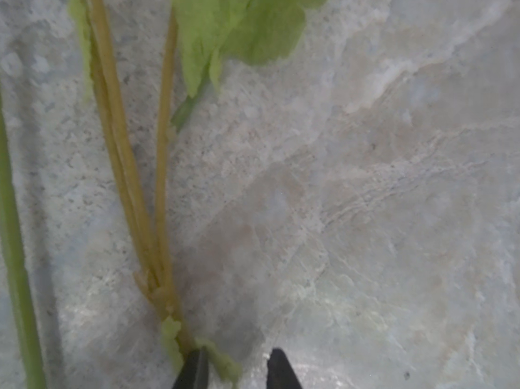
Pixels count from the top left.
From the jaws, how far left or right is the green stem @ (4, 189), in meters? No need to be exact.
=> Close to 0.06 meters left.
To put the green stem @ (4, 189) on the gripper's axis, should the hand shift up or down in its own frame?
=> It's up in the gripper's frame.
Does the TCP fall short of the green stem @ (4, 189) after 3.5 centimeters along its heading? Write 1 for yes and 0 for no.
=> 0
